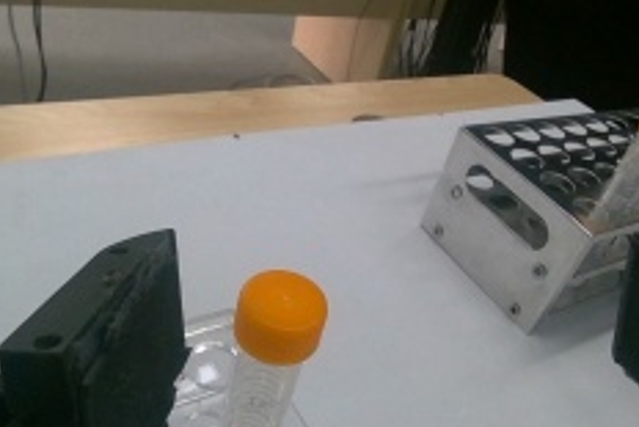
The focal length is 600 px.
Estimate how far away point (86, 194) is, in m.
0.339
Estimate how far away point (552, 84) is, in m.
1.392
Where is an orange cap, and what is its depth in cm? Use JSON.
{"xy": [279, 318], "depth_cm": 13.2}
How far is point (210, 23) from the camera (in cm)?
236.7
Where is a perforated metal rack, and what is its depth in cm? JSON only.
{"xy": [530, 166], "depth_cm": 32.7}
